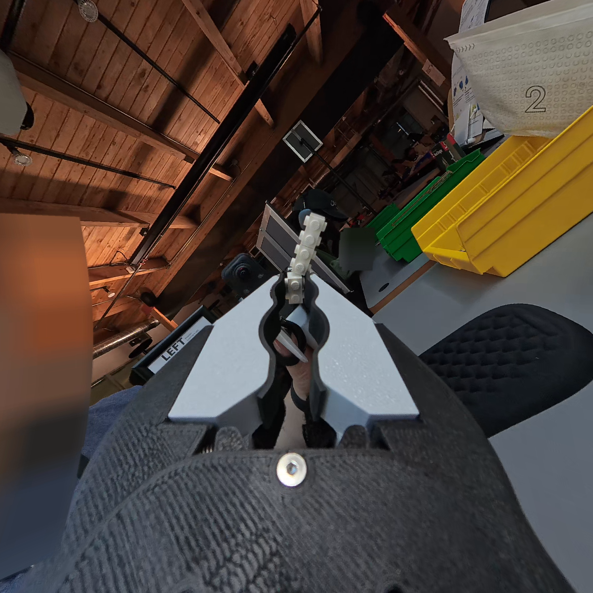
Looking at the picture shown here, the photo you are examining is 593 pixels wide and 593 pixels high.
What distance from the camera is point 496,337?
9.76 inches

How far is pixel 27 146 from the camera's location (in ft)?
7.165

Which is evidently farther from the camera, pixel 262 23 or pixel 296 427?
pixel 262 23

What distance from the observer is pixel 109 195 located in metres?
3.346

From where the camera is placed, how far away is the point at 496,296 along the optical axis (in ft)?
1.053

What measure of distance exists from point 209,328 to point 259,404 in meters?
0.036

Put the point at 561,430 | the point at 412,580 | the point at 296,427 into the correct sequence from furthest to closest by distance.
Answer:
the point at 296,427 > the point at 561,430 > the point at 412,580

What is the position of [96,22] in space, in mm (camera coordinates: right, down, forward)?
(-1585, -2170, 1971)

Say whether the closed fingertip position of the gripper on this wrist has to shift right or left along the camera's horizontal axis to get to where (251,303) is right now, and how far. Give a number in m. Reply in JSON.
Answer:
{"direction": "left", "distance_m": 0.018}

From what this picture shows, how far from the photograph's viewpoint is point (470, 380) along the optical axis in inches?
9.19

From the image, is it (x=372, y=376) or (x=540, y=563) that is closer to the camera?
(x=540, y=563)

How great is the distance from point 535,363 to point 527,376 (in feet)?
0.042

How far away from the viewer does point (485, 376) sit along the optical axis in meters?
0.224

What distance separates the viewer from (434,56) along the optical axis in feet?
13.172

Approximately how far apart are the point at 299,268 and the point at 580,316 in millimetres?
261

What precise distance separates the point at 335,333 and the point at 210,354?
44mm

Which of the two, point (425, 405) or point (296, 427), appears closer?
point (425, 405)

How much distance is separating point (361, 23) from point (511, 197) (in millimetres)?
5753

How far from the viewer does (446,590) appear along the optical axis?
0.037 meters

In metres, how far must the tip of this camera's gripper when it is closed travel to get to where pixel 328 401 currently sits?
0.094

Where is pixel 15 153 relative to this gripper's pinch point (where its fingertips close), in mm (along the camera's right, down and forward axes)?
(-2280, -1147, 1868)

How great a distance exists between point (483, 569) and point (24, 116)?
225.6 centimetres

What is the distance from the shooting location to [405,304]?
20.47 inches

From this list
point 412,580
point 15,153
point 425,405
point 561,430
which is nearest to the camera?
point 412,580

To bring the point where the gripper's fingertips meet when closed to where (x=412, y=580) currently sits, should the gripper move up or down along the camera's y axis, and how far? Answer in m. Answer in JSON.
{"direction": "down", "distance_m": 0.056}

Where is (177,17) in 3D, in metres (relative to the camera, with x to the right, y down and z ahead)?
(-1.128, -2.648, 2.364)

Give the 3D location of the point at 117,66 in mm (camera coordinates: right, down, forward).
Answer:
(-1655, -2127, 2305)
